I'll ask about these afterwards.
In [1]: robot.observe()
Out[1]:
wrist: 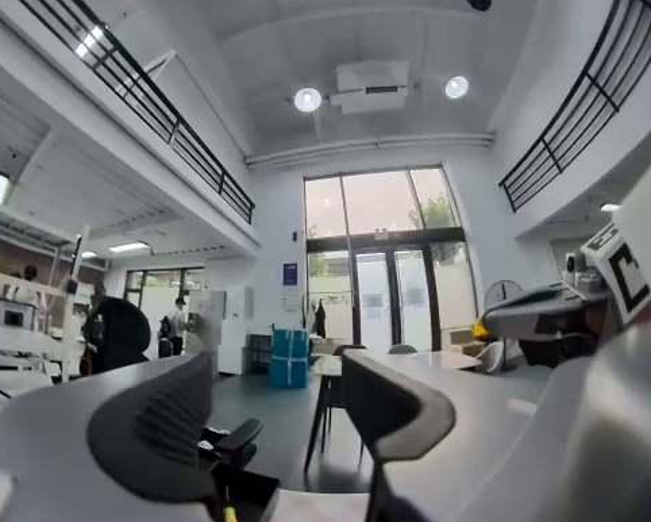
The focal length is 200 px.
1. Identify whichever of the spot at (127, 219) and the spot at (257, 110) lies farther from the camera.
The spot at (257, 110).
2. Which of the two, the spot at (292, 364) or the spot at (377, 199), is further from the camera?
The spot at (377, 199).
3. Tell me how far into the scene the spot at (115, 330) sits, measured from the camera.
Roughly 0.40 metres.
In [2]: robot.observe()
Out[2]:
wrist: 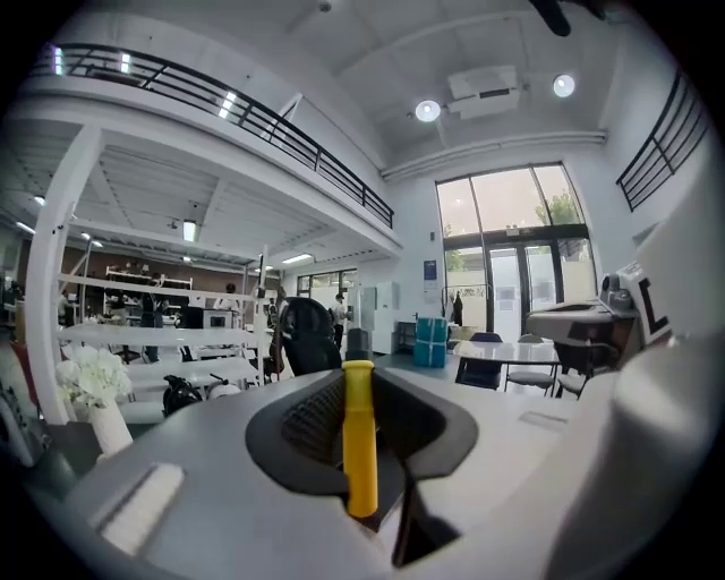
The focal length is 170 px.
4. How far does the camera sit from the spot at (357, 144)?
Roughly 3.49 metres.
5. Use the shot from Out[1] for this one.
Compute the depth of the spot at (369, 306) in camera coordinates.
Roughly 4.23 metres.
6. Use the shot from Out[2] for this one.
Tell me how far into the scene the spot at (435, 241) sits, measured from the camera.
Roughly 3.92 metres.
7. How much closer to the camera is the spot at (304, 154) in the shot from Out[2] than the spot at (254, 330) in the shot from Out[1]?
1.70 metres.
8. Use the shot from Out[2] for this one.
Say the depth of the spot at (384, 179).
Roughly 4.55 metres.
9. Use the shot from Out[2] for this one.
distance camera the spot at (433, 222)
Roughly 3.99 metres.
